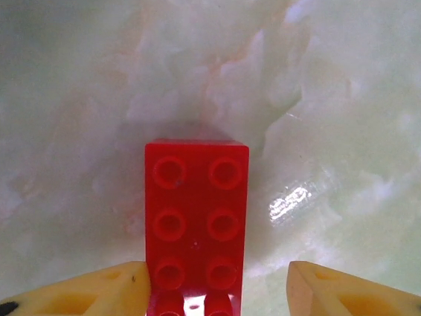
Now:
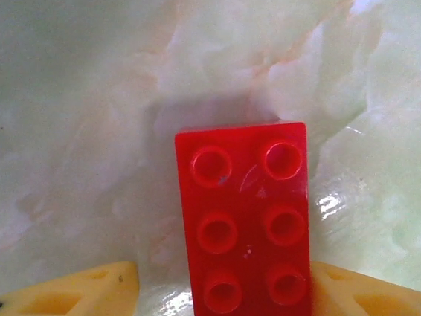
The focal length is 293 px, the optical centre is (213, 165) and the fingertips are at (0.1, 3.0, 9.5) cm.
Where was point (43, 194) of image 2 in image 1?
[31, 174]
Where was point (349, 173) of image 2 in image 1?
[289, 152]
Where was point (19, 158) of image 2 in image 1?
[9, 144]
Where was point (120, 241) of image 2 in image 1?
[100, 213]
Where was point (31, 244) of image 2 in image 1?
[22, 218]
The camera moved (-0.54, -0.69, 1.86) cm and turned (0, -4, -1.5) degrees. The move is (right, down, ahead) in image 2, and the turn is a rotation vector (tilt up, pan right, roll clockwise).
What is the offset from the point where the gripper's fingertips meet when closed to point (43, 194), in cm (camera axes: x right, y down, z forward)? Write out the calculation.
In image 1: (31, 174)
Lens distortion: small
With the camera's turn undone = (31, 174) rotated by (0, 4, 1.5) degrees = (58, 169)
Disparity in y = 169 − 194 = -25 px
Pixels from centre = 169 − 165 = 4 px
Depth = (focal length × move down − pixels from centre × move ahead) ÷ disparity = (293 × (-0.69) − 4 × 1.86) ÷ (-25) = (-202.17 − 7.44) ÷ (-25) = -209.61 ÷ (-25) = 8.4 cm
Right of the camera = (x − centre x) × depth ÷ focal length = (43 − 213) × 8.4 ÷ 293 = -4.9 cm
Down from the camera = (y − centre y) × depth ÷ focal length = (194 − 165) × 8.4 ÷ 293 = 0.8 cm
Offset = (right, down, depth) − fingertips = (-4.9, 0.8, 8.4) − (0.1, 3.0, 9.5) = (-5.0, -2.2, -1.1) cm
Between the fingers? no
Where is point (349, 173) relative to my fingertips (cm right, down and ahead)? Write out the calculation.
In image 1: (289, 152)
Lens distortion: small
With the camera's turn undone = (289, 152) rotated by (0, 4, 1.5) degrees = (312, 154)
Disparity in x = 312 − 349 = -37 px
Pixels from centre = 312 − 213 = 99 px
Depth = (focal length × move right − pixels from centre × move ahead) ÷ disparity = (293 × (-0.54) − 99 × 1.86) ÷ (-37) = (-158.22 − 184.14) ÷ (-37) = -342.36 ÷ (-37) = 9.3 cm
Right of the camera = (x − centre x) × depth ÷ focal length = (349 − 213) × 9.3 ÷ 293 = 4.3 cm
Down from the camera = (y − centre y) × depth ÷ focal length = (173 − 165) × 9.3 ÷ 293 = 0.3 cm
Offset = (right, down, depth) − fingertips = (4.3, 0.3, 9.3) − (0.1, 3.0, 9.5) = (4.2, -2.7, -0.2) cm
Between the fingers? no
